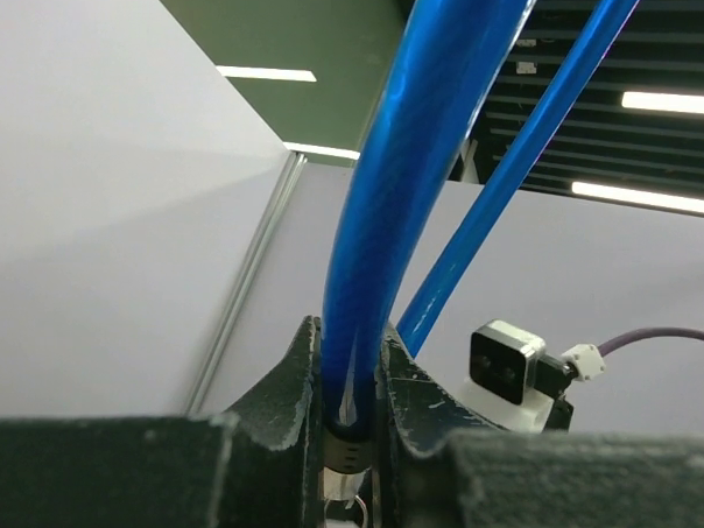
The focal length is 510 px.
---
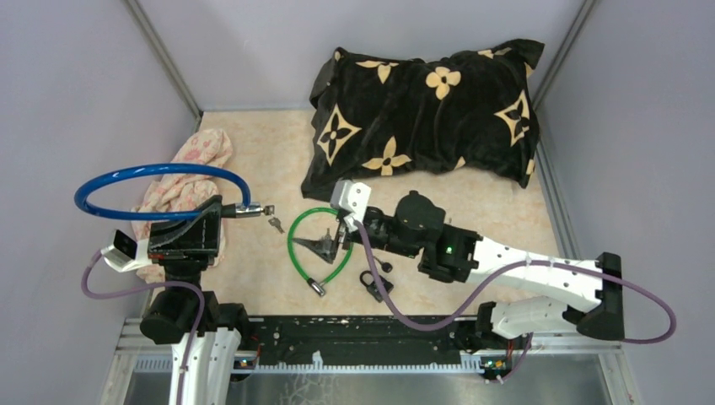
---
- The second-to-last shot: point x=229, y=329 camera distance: 44.9 in
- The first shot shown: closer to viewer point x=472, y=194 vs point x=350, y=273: Point x=350, y=273
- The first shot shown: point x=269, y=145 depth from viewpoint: 46.1 in
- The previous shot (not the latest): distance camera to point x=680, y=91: 83.0 in
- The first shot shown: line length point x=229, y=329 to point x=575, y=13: 71.3 in
